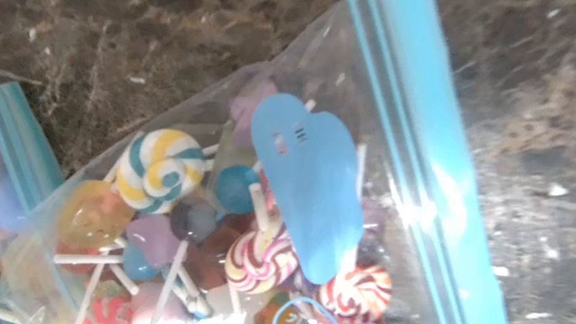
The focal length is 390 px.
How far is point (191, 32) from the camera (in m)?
0.124
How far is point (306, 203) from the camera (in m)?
0.115
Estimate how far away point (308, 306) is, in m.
0.128
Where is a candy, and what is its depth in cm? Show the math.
Pixel: (160, 168)
Edge pixels: (124, 202), (194, 138)
Apparent span = √((194 - 124)² + (202 - 138)²) = 95 px
Physical span ≈ 2.8 cm
Distance from the camera = focal length × physical span / apparent span = 390 × 2.8 / 95 = 11.5 cm
